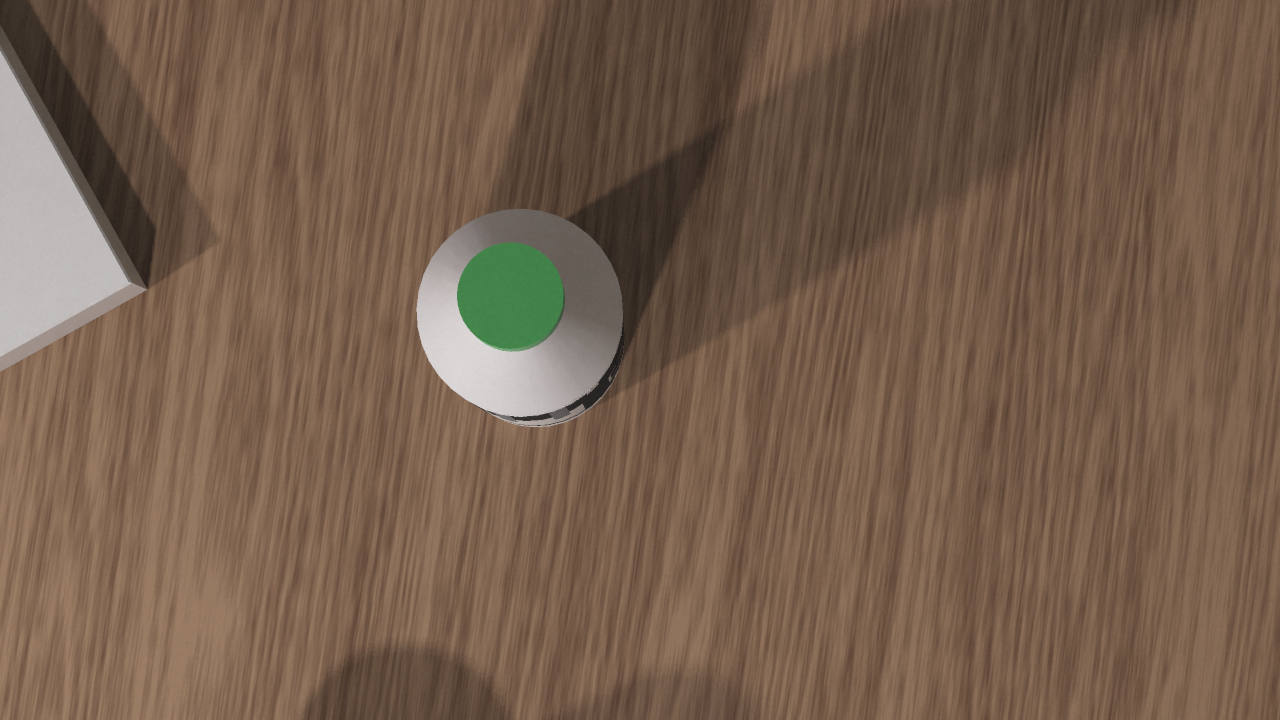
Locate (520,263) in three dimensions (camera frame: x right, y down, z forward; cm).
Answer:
(-3.4, -2.7, 66.0)

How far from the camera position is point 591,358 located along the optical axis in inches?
27.76

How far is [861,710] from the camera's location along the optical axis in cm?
83.5

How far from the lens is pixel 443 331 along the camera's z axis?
0.698 metres

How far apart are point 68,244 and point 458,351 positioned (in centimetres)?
19.2

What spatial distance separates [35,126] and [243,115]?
7.4 cm

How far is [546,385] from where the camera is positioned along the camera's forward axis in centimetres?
70.1

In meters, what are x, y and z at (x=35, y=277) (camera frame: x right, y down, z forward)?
(-0.210, -0.029, 0.816)

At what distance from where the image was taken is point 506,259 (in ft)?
2.167

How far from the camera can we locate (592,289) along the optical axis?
2.294 ft

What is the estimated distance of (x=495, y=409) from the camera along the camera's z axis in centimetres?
71.2

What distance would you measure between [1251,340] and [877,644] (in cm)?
17.3

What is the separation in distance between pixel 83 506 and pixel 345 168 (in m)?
0.153

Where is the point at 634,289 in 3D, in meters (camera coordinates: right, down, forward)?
(-0.002, -0.025, 0.844)

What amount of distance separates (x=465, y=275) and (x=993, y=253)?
25.6 cm

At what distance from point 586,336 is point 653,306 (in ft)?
0.485

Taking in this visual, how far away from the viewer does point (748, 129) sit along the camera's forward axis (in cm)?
84.7

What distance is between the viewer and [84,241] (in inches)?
32.15
